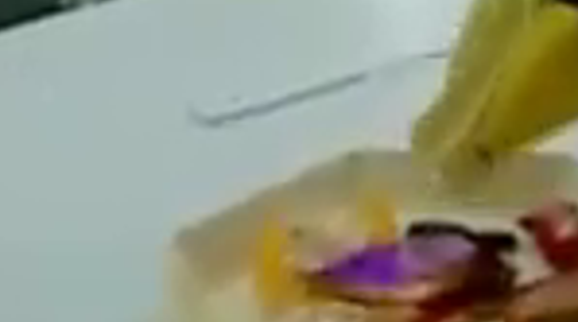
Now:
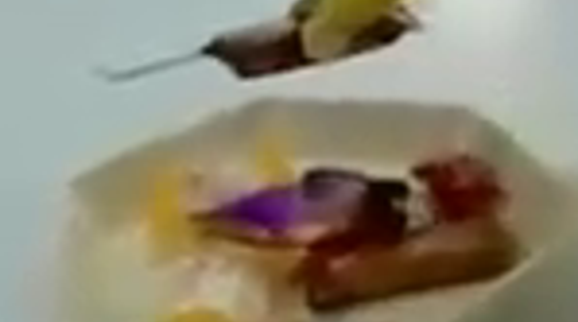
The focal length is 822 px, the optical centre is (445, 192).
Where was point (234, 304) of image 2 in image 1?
out of view
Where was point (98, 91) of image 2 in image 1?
[194, 137]
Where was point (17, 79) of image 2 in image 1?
[111, 125]
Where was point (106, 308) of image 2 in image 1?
out of view
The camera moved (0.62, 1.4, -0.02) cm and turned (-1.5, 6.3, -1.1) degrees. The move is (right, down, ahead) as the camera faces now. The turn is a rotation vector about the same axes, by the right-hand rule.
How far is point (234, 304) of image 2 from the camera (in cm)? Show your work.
Same point in image 1: out of view, so can't triangulate
Depth ≈ 27.6 cm
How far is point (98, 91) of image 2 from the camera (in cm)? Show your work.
Same point in image 1: (194, 137)
Lens distortion: too large to triangulate
Depth ≈ 53.8 cm
